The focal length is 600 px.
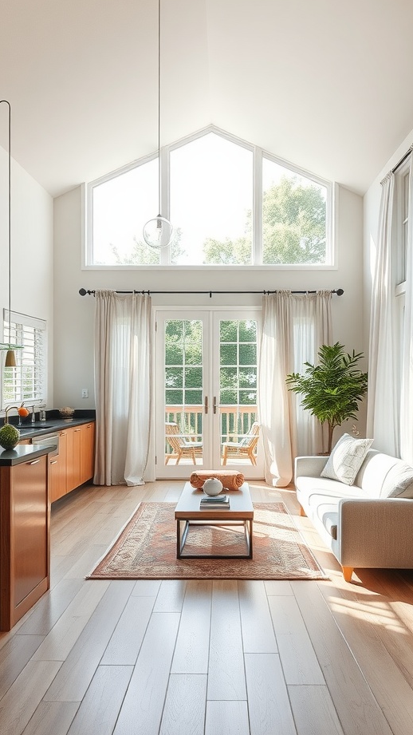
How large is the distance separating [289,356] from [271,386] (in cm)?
44

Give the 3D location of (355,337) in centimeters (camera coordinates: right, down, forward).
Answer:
(191, -38, 774)

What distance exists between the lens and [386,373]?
5.99 m

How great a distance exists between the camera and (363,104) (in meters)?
5.68

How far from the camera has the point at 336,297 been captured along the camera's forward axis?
777 cm

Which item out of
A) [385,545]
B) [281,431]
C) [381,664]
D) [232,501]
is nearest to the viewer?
[381,664]

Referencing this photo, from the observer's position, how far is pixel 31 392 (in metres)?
7.12

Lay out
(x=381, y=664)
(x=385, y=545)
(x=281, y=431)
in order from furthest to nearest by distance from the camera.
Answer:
(x=281, y=431) → (x=385, y=545) → (x=381, y=664)

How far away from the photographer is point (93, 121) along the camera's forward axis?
255 inches

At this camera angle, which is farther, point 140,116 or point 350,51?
point 140,116

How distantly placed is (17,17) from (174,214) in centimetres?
368

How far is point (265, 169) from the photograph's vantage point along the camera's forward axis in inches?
314

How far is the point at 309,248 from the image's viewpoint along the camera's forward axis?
310 inches

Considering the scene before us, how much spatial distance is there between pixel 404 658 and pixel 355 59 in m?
4.58

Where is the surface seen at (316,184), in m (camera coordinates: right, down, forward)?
(1.44, -2.39, 7.93)

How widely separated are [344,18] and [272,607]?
433cm

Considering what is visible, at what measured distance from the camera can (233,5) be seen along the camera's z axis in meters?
5.23

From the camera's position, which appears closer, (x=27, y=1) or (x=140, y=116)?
(x=27, y=1)

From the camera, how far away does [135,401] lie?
24.8 ft

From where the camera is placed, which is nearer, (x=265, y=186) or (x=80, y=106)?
(x=80, y=106)

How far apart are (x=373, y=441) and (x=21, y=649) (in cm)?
430

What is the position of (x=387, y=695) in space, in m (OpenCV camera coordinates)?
(0.75, 1.35, 2.45)

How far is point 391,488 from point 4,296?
13.9 ft
